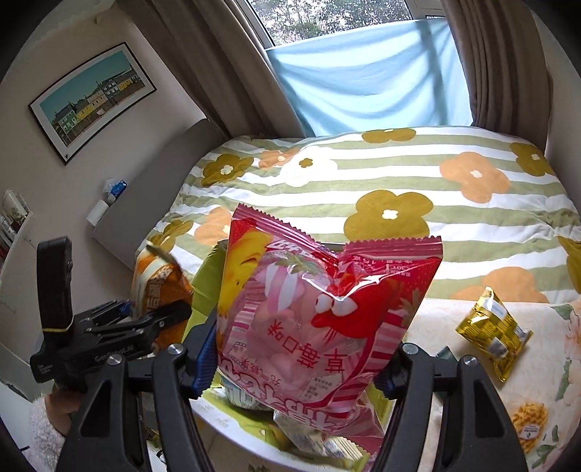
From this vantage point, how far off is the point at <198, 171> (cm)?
The depth is 116.0 cm.

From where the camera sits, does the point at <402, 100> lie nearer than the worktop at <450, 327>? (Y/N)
N

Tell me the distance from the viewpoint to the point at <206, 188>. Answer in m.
About 1.070 m from the camera.

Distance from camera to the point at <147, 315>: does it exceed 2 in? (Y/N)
Y

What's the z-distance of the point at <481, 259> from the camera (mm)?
Maybe 409 mm.

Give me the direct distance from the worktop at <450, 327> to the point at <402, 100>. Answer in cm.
I'd say 124.0 cm.

